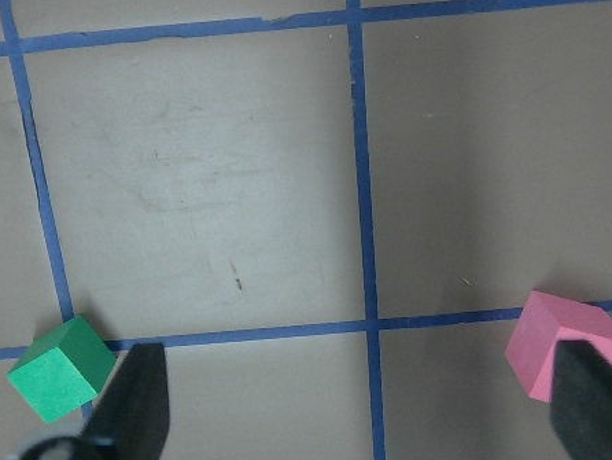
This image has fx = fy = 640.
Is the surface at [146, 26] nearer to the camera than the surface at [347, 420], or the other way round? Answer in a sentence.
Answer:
The surface at [146, 26] sits closer.
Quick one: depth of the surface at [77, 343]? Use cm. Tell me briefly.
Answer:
Maybe 48.9 cm.
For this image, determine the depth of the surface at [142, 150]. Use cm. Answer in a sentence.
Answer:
It's about 47.1 cm away.
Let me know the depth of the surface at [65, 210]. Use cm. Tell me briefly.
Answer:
Approximately 48.7 cm.
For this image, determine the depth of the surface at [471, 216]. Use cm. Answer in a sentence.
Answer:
It's 48.8 cm away.
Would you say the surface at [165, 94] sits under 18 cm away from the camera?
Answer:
No
